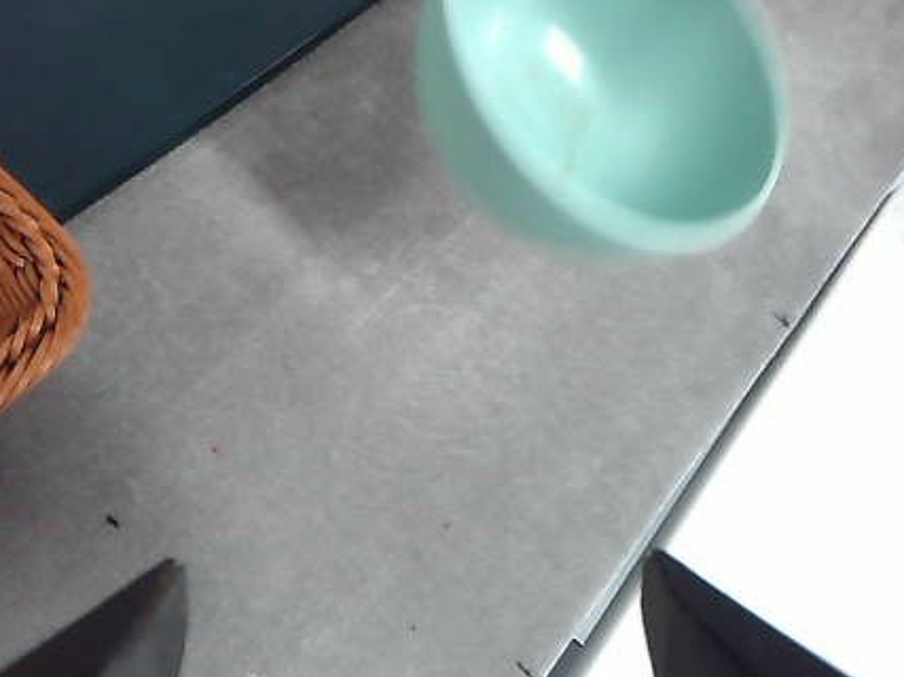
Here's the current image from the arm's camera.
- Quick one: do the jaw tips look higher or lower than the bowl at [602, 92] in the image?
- lower
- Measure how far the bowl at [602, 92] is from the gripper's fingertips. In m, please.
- 0.275 m
